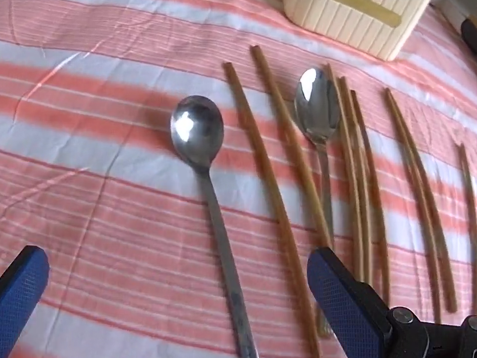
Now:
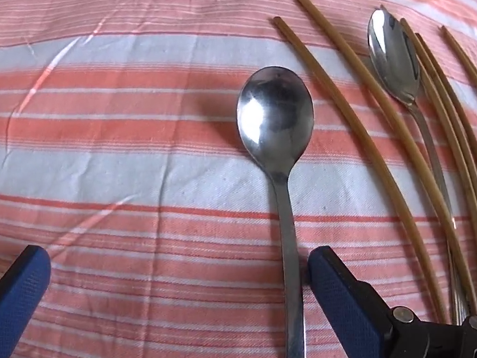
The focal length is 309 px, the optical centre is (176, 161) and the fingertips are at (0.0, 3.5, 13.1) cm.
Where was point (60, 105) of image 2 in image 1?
[55, 99]
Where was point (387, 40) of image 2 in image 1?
[313, 93]
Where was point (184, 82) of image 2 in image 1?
[144, 100]
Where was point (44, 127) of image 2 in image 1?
[42, 111]
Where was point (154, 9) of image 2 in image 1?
[139, 41]
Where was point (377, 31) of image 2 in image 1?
[305, 85]
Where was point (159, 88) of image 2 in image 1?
[126, 100]
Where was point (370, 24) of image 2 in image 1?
[301, 78]
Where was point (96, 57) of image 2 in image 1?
[88, 69]
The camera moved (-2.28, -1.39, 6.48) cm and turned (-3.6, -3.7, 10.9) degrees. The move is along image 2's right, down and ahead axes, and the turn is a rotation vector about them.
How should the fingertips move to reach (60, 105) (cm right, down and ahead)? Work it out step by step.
Match in image 1: (55, 99)
Lens distortion: small
Without the rotation = (55, 99) rotated by (3.6, 3.7, -10.9) degrees = (65, 102)
Parallax in x = 65 - 60 = 5 px, too small to triangulate
Depth by eye ≈ 15.1 cm
Right of the camera ≈ -6.1 cm
Down from the camera ≈ -2.9 cm
From the fingertips = (right, down, depth) - fingertips = (-6.1, -2.9, 15.1) - (0.0, 3.5, 13.1) = (-6.1, -6.4, 2.0) cm
If I closed now, would that point be between the fingertips? no
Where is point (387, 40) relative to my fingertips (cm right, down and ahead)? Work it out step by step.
Match in image 1: (313, 93)
Lens distortion: too large to triangulate
Depth by eye ≈ 14.8 cm
Right of the camera ≈ 13.1 cm
Down from the camera ≈ -7.5 cm
From the fingertips = (right, down, depth) - fingertips = (13.1, -7.5, 14.8) - (0.0, 3.5, 13.1) = (13.1, -11.0, 1.7) cm
If I closed now, would that point be between the fingertips? no
